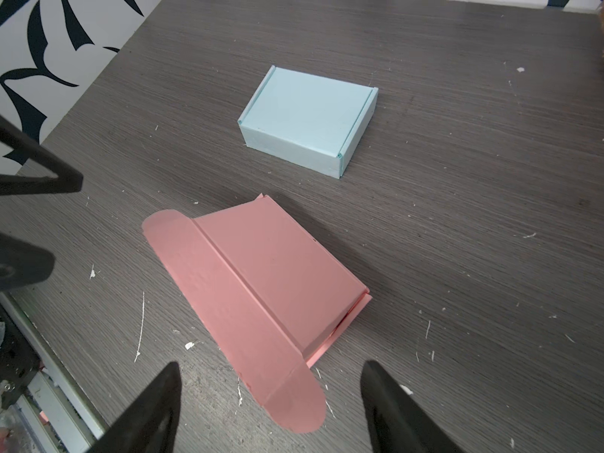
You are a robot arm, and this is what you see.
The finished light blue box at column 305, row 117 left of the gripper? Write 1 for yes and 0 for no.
0
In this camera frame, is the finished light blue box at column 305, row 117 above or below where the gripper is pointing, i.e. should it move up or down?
Up
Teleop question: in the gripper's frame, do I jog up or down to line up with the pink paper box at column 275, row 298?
Down
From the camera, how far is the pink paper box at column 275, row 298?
About 193mm
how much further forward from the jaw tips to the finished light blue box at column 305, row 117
About 284mm
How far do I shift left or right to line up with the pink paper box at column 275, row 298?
Right 4mm
